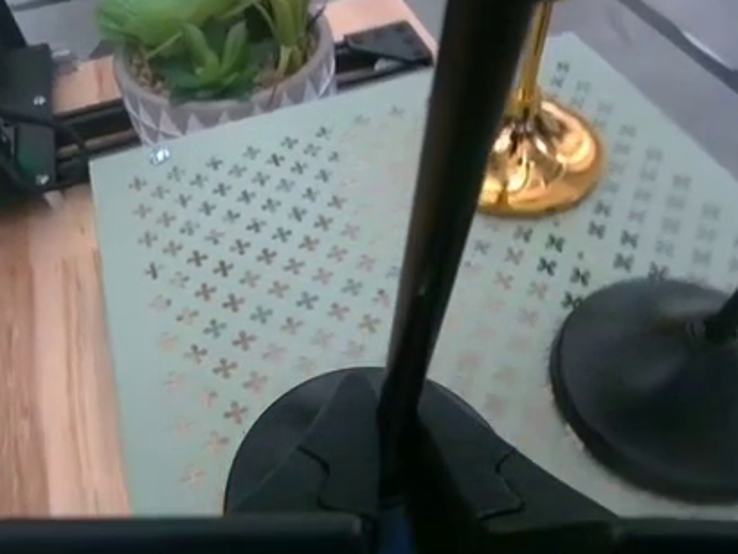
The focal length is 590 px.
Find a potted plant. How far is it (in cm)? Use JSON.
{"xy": [220, 38], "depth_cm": 31.1}
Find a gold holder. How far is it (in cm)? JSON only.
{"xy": [544, 164], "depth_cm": 20.8}
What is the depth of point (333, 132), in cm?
24.3
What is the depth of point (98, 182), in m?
0.236
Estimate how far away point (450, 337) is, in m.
0.182
